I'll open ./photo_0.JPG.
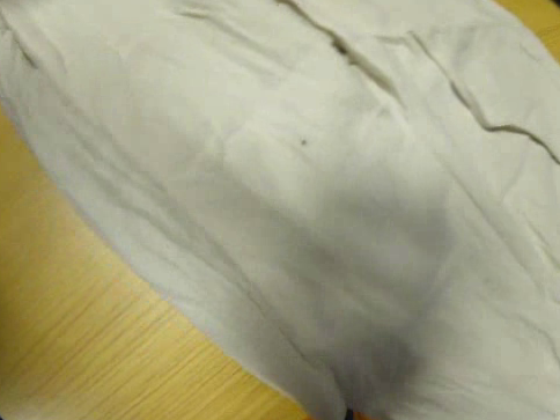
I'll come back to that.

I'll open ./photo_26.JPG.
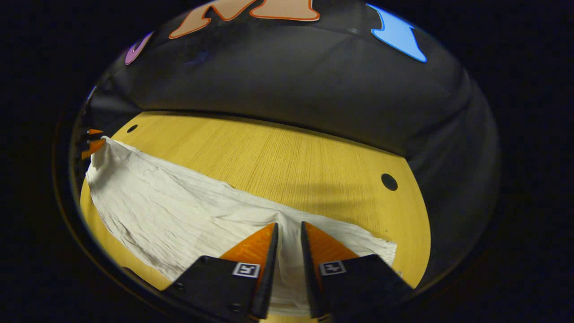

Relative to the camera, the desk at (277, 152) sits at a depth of 11.0 inches.
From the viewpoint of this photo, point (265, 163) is 10.0 inches away.
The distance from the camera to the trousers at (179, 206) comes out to 6.2 inches.
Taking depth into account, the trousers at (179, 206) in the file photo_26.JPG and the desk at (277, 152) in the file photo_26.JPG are 8.2 inches apart.
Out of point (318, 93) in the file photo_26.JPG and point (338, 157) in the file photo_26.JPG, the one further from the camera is point (338, 157) in the file photo_26.JPG.
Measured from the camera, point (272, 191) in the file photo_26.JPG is 8.6 inches away.
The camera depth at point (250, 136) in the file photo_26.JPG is 11.8 inches.
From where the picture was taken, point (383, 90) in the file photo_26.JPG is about 7.4 inches away.
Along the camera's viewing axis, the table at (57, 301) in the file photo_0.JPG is 6.3 inches out.
